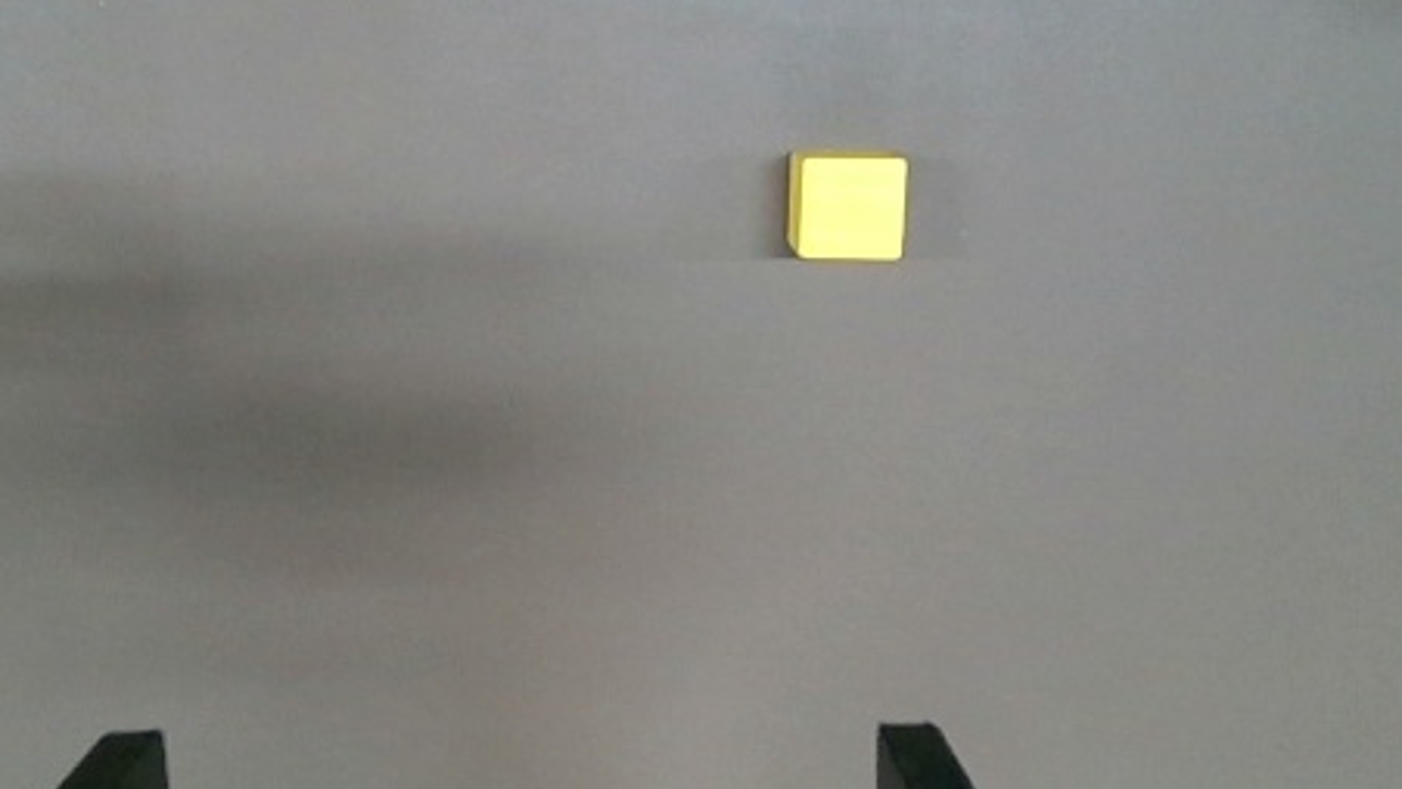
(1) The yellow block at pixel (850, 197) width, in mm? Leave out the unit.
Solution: 55
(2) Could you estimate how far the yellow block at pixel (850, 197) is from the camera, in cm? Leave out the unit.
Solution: 57.7
